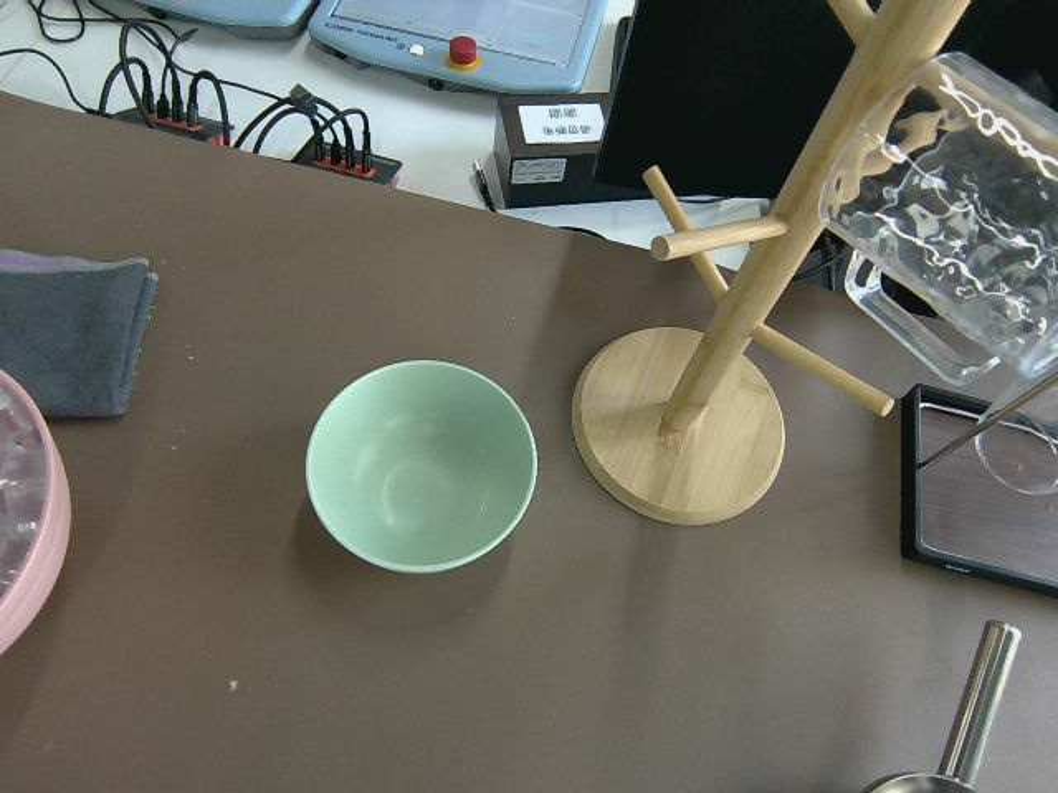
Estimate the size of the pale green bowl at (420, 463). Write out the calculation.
True size: about 13.4 cm
Edge pixels: (306, 465), (536, 465)
Size in pixels = 536 - 306 = 230 px
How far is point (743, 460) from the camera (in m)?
0.522
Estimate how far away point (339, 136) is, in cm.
71.9
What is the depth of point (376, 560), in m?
0.418
